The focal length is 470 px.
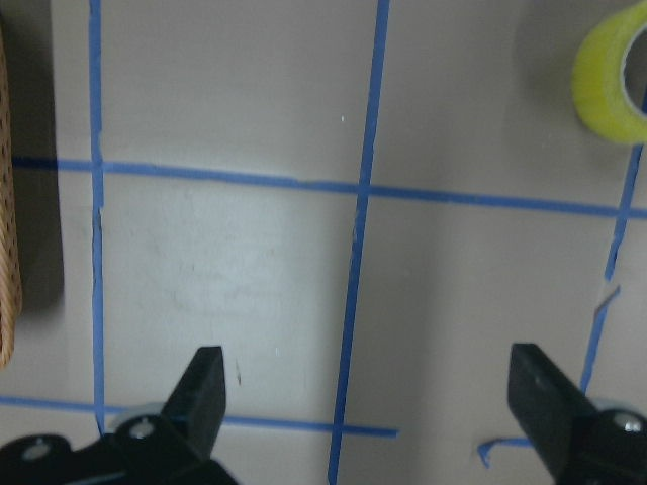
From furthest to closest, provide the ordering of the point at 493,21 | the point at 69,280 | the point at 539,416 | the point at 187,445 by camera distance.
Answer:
1. the point at 69,280
2. the point at 493,21
3. the point at 539,416
4. the point at 187,445

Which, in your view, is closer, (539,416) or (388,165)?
(539,416)

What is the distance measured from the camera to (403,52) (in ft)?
1.325

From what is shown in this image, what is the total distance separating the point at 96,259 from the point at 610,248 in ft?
1.579

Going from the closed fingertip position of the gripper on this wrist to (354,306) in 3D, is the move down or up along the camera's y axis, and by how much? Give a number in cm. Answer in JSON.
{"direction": "down", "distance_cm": 2.5}

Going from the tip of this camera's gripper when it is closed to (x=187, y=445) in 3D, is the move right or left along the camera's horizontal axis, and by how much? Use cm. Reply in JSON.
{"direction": "left", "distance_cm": 4.1}

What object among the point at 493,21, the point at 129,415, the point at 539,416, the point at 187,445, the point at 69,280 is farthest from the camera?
the point at 129,415

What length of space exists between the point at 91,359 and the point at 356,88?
36.3cm

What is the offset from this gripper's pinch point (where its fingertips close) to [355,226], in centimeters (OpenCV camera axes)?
(1.0, -5.2, 27.8)

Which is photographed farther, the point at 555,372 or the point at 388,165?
the point at 388,165

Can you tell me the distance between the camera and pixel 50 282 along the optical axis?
44.9cm

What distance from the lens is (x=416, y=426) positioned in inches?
18.91

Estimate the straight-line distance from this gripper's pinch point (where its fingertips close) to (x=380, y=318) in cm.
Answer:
30.2

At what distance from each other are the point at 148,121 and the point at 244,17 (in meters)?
0.123

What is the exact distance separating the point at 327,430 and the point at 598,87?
39.7 cm

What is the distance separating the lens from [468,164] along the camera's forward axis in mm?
425

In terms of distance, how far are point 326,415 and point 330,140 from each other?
0.272 meters

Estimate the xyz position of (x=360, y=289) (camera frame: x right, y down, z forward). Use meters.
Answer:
(0.027, 0.046, 0.450)

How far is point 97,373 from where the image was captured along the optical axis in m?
0.469

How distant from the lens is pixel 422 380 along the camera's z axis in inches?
18.49

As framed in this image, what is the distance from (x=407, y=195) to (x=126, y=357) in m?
0.315

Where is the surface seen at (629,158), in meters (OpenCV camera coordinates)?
(0.267, -0.074, 0.424)

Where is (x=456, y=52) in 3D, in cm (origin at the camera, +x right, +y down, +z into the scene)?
(10.6, -16.1, 40.4)

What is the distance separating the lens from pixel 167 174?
0.427 m

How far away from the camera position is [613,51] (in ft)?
1.172

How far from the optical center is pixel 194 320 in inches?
18.01

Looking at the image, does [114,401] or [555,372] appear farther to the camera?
[114,401]
